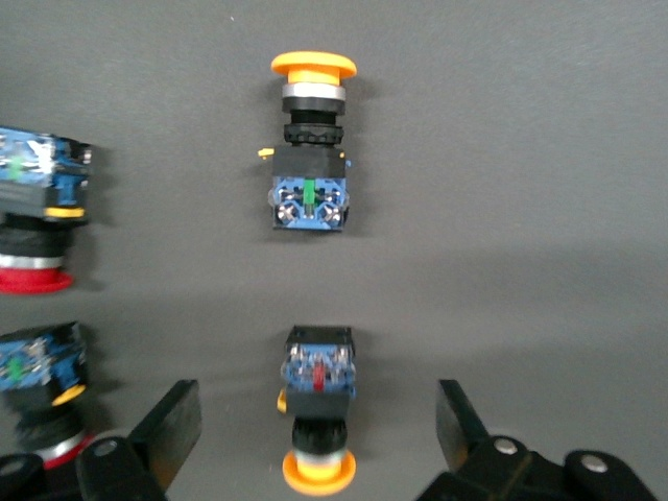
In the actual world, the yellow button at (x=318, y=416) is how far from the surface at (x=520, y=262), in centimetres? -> That's roughly 13.3 centimetres.
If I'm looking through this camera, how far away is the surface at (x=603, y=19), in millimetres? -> The depth is 195 millimetres.
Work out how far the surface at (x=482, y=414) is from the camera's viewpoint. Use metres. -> Its depth is about 0.231 metres.
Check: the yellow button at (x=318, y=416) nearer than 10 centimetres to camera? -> no
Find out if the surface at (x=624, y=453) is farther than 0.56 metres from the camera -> no
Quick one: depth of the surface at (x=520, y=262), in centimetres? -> I'd estimate 21.5 centimetres.
